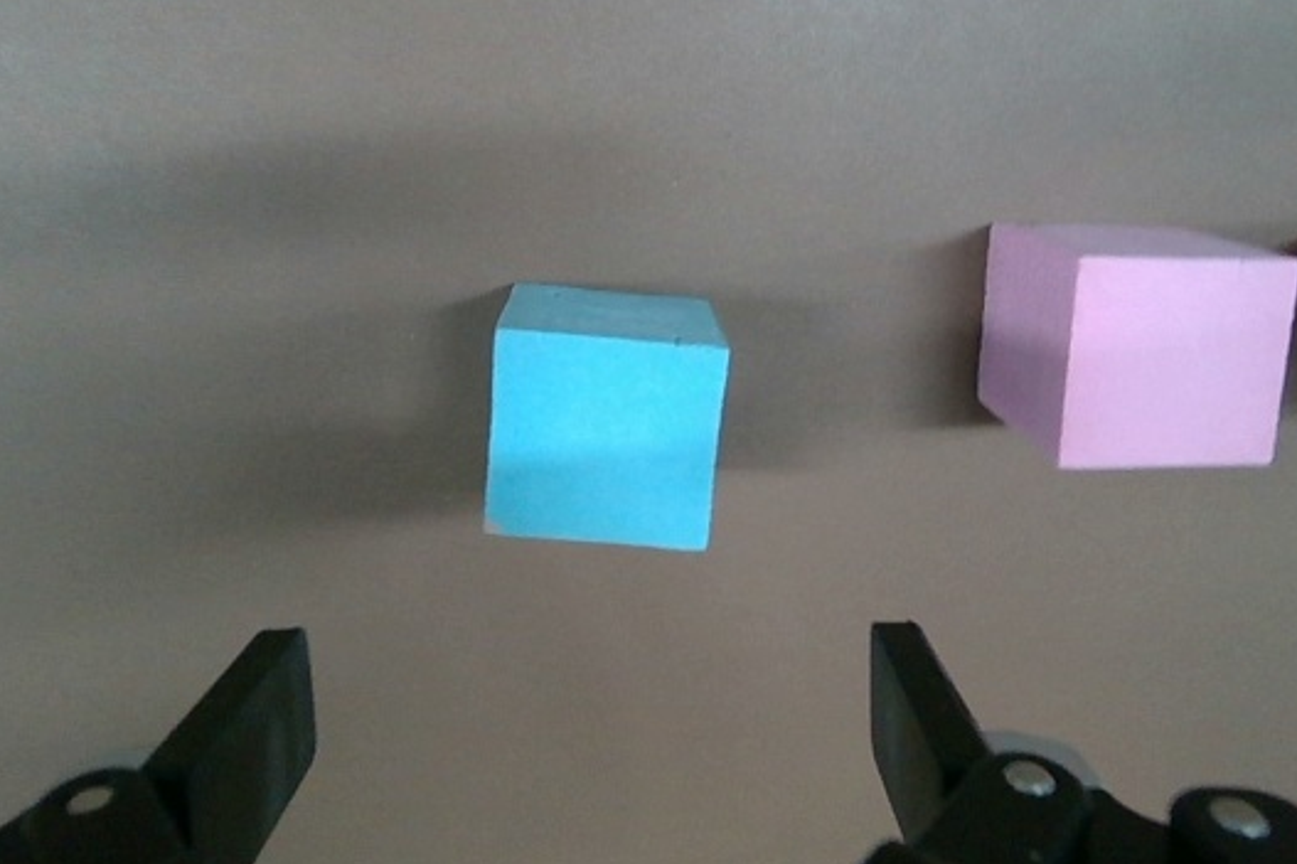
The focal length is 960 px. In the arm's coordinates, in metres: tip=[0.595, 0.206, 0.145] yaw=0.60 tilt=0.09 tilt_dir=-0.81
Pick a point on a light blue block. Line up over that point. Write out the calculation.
Light blue block: at (609, 380)
Where the gripper would land: (606, 449)
Offset right in the image ≈ 0.001 m
Offset up in the image ≈ 0.019 m
Image right, in the arm's axes = (cos(yaw), sin(yaw)) = (cos(0.60), sin(0.60)) = (0.825, 0.565)
Image up, in the arm's axes = (-sin(yaw), cos(yaw)) = (-0.565, 0.825)
Move = offset right · image right + offset up · image up = 0.001 · (0.825, 0.565) + 0.019 · (-0.565, 0.825) = (-0.010, 0.016) m
New position = tip + move = (0.595, 0.206) + (-0.010, 0.016) = (0.585, 0.222) m
Length of the move = √((-0.010)² + 0.016²) = 0.019 m
Lined up before moving (within 0.02 m)? 0.019 < 0.02, so yes
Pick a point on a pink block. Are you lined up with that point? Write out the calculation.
Pink block: at (1133, 338)
Where the gripper would land: (606, 449)
Offset right in the image ≈ 0.141 m
Offset up in the image ≈ 0.027 m
Image right, in the arm's axes = (cos(yaw), sin(yaw)) = (cos(0.60), sin(0.60)) = (0.825, 0.565)
Image up, in the arm's axes = (-sin(yaw), cos(yaw)) = (-0.565, 0.825)
Move = offset right · image right + offset up · image up = 0.141 · (0.825, 0.565) + 0.027 · (-0.565, 0.825) = (0.101, 0.102) m
New position = tip + move = (0.595, 0.206) + (0.101, 0.102) = (0.696, 0.308) m
Length of the move = √(0.101² + 0.102²) = 0.144 m
Lined up (within 0.02 m)? 0.144 ≥ 0.02, so no
